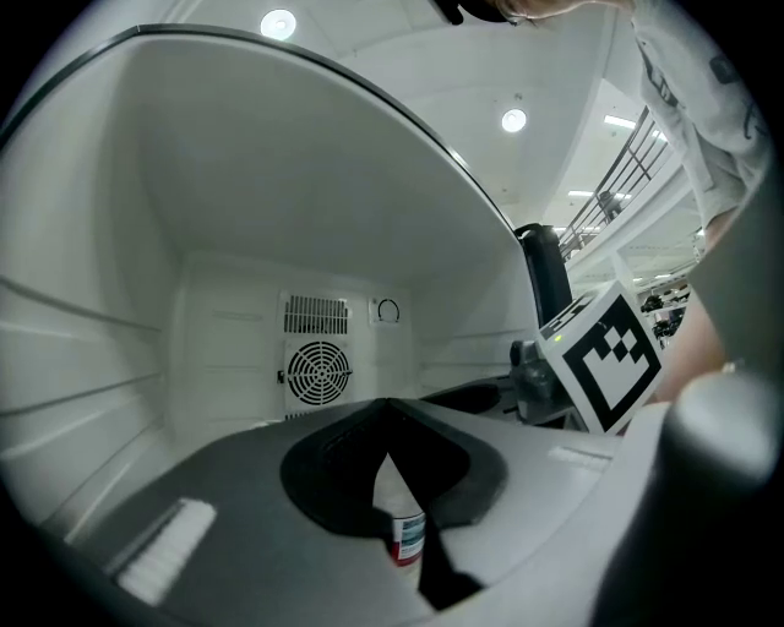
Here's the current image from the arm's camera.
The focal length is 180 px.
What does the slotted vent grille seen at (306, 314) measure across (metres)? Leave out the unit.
0.048

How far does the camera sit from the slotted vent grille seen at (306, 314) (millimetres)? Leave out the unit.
229

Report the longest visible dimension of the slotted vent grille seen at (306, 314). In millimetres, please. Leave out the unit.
87

